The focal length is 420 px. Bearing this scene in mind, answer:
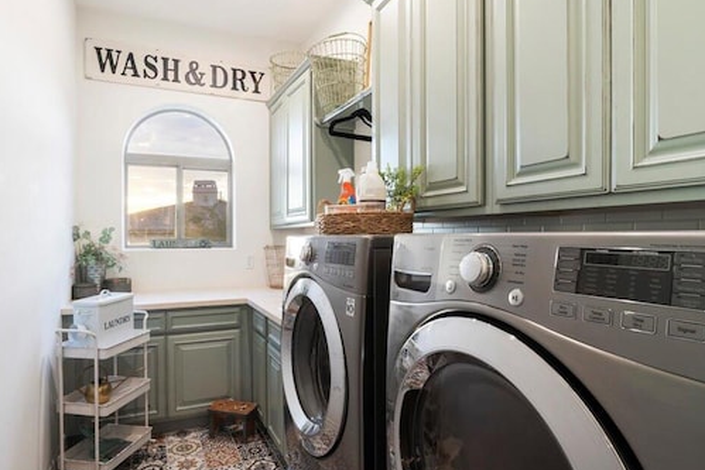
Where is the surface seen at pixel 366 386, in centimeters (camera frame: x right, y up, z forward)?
(3, -40, 112)

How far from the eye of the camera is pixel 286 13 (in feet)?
9.68

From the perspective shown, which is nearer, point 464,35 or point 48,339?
point 464,35

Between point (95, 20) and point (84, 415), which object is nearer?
point (84, 415)

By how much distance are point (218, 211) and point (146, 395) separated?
60.2 inches

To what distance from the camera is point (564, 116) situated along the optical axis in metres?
1.00

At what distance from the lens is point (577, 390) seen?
0.58 m

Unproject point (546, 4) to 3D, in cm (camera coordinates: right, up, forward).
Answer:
(47, 56, 103)

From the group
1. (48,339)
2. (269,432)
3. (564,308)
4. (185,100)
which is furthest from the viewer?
(185,100)

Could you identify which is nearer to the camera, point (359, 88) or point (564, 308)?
point (564, 308)

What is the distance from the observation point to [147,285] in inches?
120

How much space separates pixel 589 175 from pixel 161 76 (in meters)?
3.07

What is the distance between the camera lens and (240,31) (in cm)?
322

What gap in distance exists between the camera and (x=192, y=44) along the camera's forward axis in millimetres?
3128

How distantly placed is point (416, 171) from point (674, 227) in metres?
0.71

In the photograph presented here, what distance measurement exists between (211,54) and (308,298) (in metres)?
2.60

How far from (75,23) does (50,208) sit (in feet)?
5.14

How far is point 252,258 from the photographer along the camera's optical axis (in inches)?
134

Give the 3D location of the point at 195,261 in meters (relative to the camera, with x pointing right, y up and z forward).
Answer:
(-1.24, -0.21, 3.22)

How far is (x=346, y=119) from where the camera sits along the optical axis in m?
2.39

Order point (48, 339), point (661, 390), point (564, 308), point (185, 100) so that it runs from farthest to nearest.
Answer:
point (185, 100), point (48, 339), point (564, 308), point (661, 390)

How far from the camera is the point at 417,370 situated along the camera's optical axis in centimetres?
87

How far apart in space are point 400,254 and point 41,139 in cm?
186
